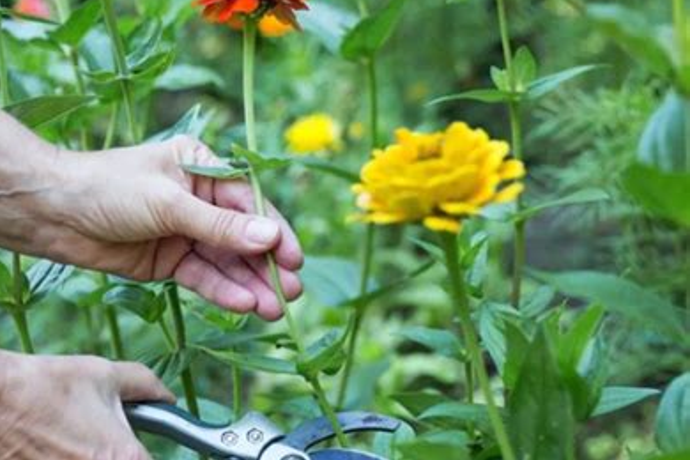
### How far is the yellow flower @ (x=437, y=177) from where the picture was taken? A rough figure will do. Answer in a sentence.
Seen from the camera, the yellow flower @ (x=437, y=177) lies at a depth of 99 cm.

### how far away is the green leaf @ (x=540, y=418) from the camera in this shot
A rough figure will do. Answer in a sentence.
The camera sees the green leaf @ (x=540, y=418) at a depth of 106 cm.

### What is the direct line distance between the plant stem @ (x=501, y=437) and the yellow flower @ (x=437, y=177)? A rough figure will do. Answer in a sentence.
The distance from the plant stem @ (x=501, y=437) to the yellow flower @ (x=437, y=177) is 13 cm.

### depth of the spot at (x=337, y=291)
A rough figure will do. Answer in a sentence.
The spot at (x=337, y=291) lies at roughly 160 cm from the camera.

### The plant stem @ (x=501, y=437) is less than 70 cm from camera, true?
nope

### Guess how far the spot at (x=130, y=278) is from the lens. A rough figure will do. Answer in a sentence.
The camera is separated from the spot at (x=130, y=278) by 134 cm.

